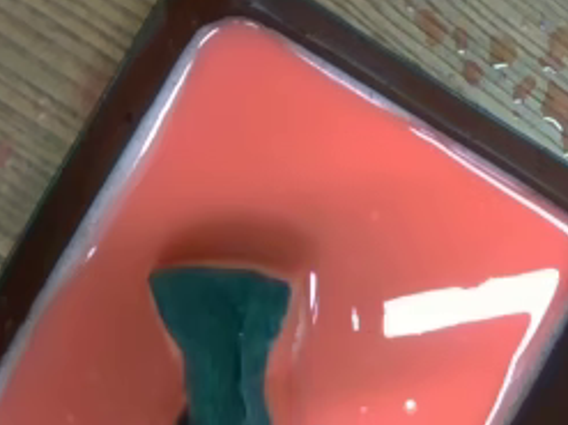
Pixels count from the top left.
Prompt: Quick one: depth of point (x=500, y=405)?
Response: about 10.9 inches

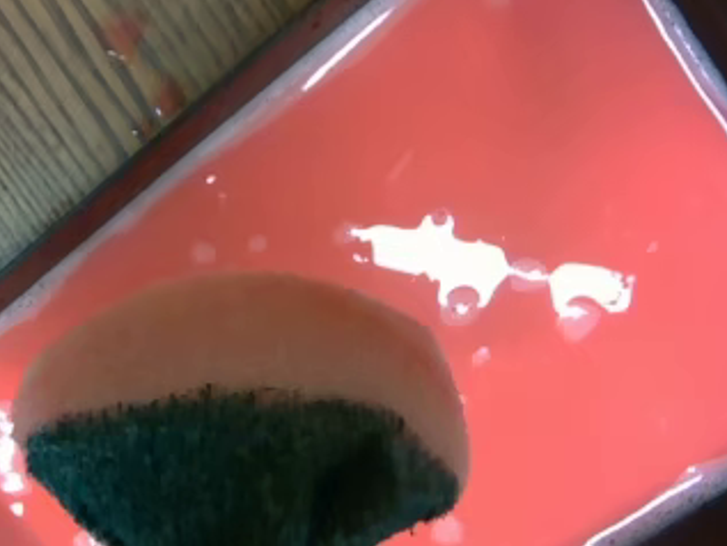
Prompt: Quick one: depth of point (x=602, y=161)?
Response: about 8.4 inches

